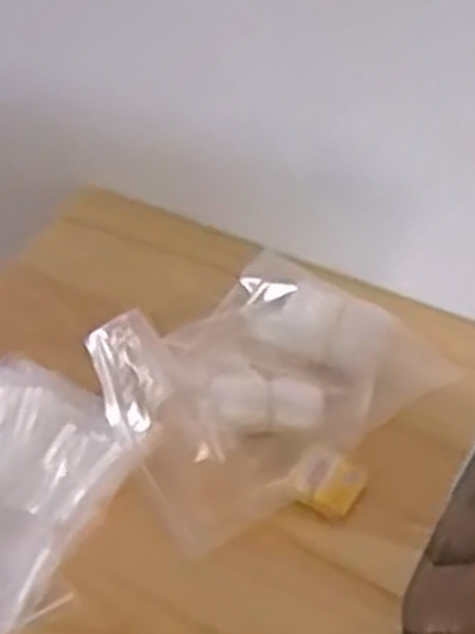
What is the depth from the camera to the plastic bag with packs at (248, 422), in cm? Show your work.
Opposite edges: (156, 509), (439, 352)
Actual size across the view ≈ 23.1 cm
Apparent size = √((439 − 156)² + (509 − 352)²) = 324 px
Focal length ≈ 1050 px
Depth = focal length × actual size ÷ apparent size = 1050 × 23.1 ÷ 324 = 74.9 cm
